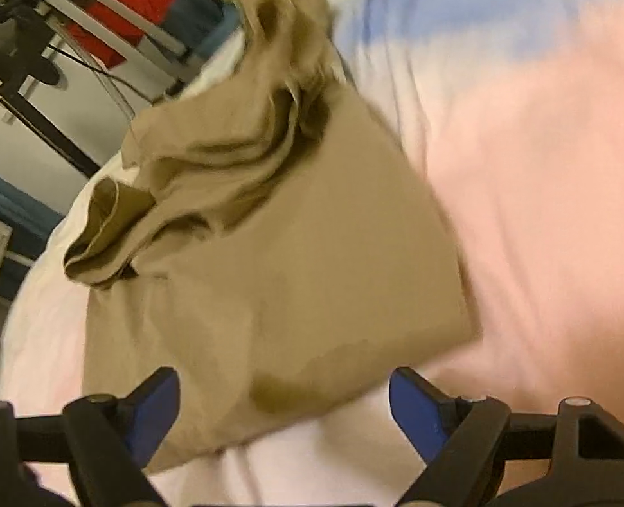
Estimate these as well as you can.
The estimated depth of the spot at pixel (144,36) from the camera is 1.14 m.
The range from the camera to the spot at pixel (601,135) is 0.18 m.
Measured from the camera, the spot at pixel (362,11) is 0.36 m away.
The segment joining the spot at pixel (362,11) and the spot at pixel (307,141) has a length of 0.15 m.
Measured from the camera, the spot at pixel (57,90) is 1.52 m away.
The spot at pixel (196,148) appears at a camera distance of 0.32 m.
